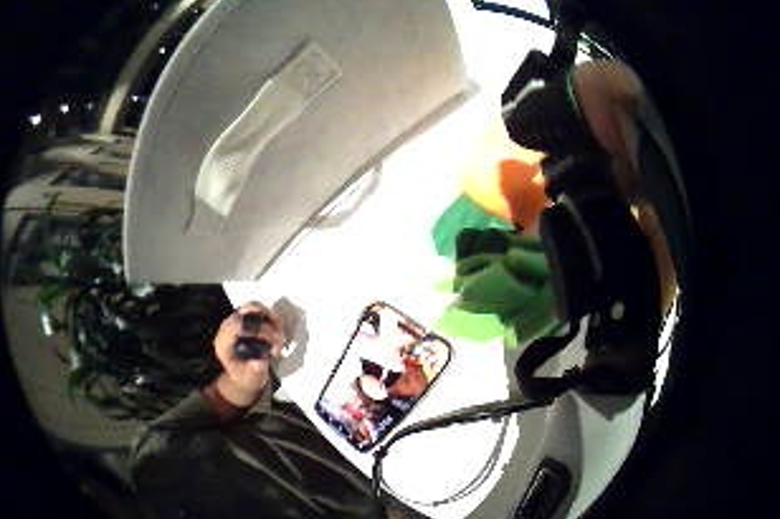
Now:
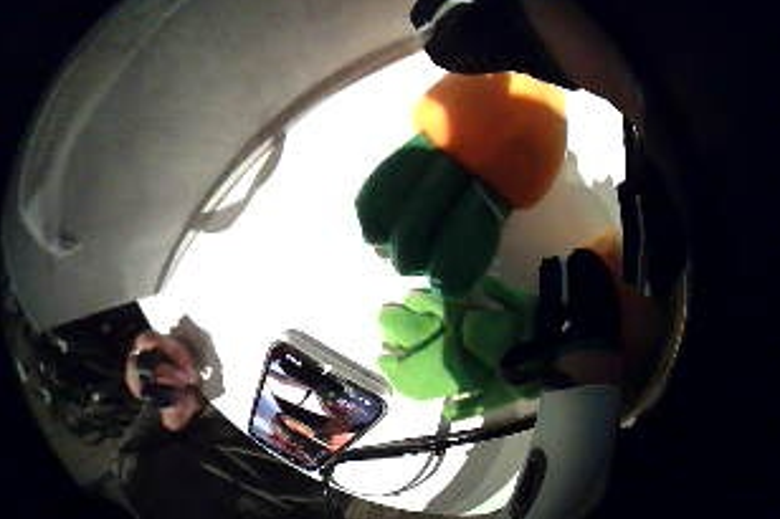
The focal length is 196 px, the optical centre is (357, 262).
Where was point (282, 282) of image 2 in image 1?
[378, 261]
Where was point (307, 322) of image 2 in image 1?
[395, 290]
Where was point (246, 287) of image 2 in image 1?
[348, 267]
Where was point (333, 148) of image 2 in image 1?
[415, 174]
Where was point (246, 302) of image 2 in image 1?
[346, 279]
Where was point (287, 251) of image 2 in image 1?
[384, 240]
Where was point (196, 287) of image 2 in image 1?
[300, 272]
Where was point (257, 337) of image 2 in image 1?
[350, 307]
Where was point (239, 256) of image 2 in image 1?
[345, 246]
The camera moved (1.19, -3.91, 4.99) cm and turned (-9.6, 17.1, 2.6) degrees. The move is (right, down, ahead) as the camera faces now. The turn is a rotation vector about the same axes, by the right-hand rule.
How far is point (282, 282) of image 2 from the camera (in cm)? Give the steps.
Match in image 1: (378, 261)
Lens distortion: small
Corrected for the turn = (378, 261) rotated by (9.6, -17.1, -2.6) degrees = (318, 228)
Parallax in y = 228 - 282 = -54 px
Pixels from centre = 228 - 262 = -34 px
Depth = (focal length * move down - pixels from centre * move ahead) / parallax = (196 * (-3.91) - (-34) * 4.99) / (-54) = (-766.36 - (-169.66)) / (-54) = -596.7 / (-54) = 11.1 cm
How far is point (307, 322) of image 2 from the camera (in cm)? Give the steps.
Match in image 1: (395, 290)
Lens distortion: small
Corrected for the turn = (395, 290) rotated by (9.6, -17.1, -2.6) degrees = (336, 256)
Parallax in y = 256 - 322 = -66 px
Pixels from centre = 256 - 262 = -6 px
Depth = (focal length * move down - pixels from centre * move ahead) / parallax = (196 * (-3.91) - (-6) * 4.99) / (-66) = (-766.36 - (-29.94)) / (-66) = -736.42 / (-66) = 11.2 cm
